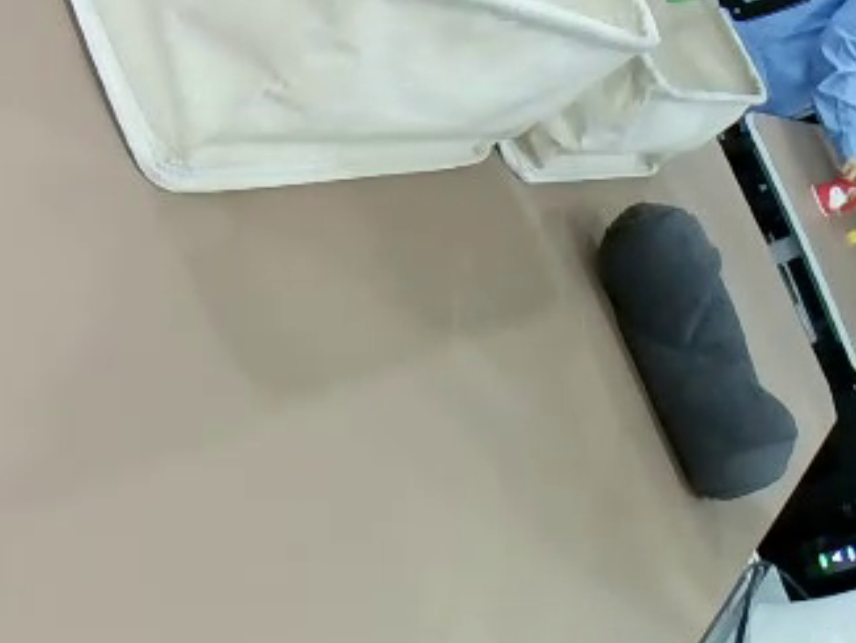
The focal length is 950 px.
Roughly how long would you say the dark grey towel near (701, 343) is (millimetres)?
210 millimetres
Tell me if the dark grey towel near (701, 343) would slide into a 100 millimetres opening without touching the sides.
yes
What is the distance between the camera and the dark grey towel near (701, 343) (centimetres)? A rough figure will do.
62 centimetres
